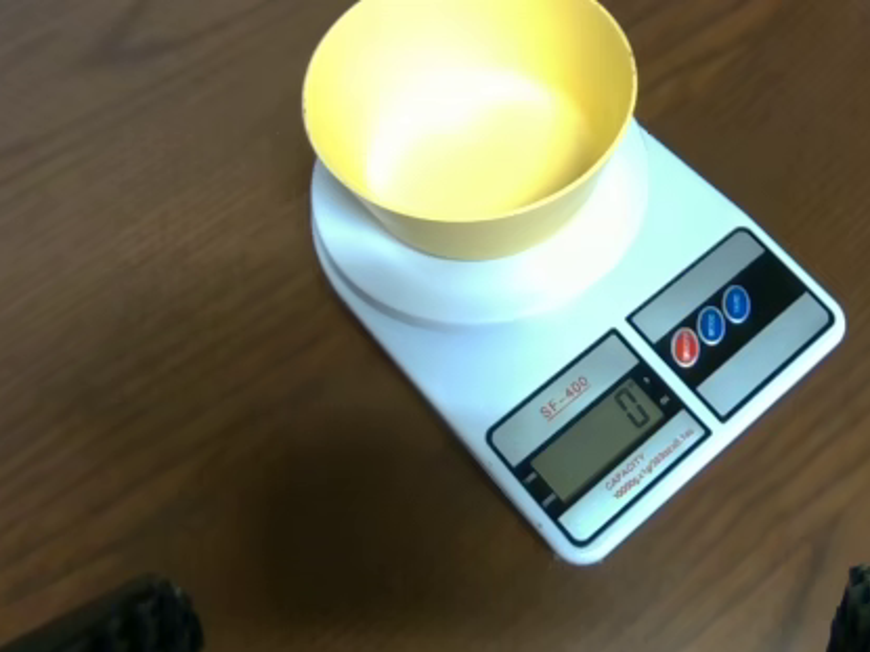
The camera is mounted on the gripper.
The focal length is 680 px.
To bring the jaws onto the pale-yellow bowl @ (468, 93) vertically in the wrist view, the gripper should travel 5 cm up.
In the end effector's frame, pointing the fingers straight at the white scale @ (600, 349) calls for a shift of 3 cm right and 4 cm down.
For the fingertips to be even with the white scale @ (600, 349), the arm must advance 17 cm.
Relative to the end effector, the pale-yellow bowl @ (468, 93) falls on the left.
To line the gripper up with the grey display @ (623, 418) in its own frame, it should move 4 cm right and 6 cm down.
